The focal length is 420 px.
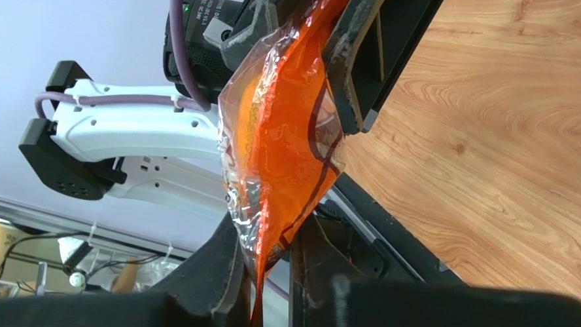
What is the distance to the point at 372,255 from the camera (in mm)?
557

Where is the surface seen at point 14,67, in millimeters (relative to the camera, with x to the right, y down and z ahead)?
(-475, -164, 696)

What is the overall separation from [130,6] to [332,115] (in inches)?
28.30

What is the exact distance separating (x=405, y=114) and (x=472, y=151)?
151 mm

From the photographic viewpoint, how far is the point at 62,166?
0.366 meters

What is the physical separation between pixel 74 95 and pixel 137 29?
16.77 inches

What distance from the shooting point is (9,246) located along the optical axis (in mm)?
771

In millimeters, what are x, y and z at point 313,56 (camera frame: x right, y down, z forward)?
(5, -26, 103)

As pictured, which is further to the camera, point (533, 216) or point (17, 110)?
point (17, 110)

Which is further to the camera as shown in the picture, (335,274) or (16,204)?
(16,204)

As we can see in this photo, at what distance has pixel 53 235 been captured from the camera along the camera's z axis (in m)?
0.789

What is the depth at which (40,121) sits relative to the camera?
1.130 ft

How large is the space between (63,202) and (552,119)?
2.624ft

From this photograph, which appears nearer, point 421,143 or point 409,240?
point 409,240

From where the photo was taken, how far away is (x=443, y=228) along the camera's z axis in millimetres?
479

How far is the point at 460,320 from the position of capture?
3.3cm

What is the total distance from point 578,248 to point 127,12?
0.712m

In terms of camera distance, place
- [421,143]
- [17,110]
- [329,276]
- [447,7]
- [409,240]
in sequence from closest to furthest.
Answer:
[329,276], [409,240], [421,143], [447,7], [17,110]

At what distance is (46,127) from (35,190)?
0.519m

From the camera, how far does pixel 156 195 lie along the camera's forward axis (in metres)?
0.456

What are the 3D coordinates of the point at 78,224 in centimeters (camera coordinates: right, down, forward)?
(-41.6, 11.9, 80.2)

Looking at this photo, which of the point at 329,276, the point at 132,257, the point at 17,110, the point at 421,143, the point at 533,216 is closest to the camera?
the point at 329,276

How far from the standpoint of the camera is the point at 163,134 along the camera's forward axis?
0.327 m
